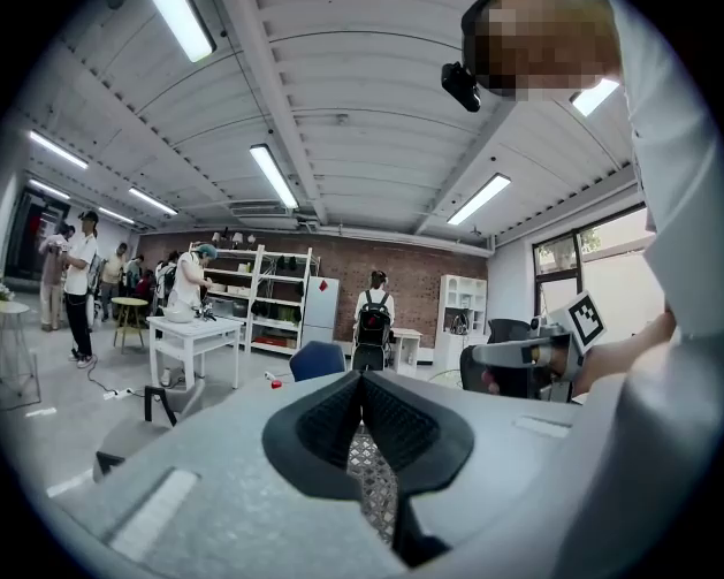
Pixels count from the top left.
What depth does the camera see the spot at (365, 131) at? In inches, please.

53.7 in

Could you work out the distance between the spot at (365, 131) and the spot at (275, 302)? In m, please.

2.767 m

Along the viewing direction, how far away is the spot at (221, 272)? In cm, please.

273.5 cm

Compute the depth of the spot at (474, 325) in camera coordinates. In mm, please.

3224 mm

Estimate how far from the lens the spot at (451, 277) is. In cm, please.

320.1 cm

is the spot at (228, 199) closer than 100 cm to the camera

no

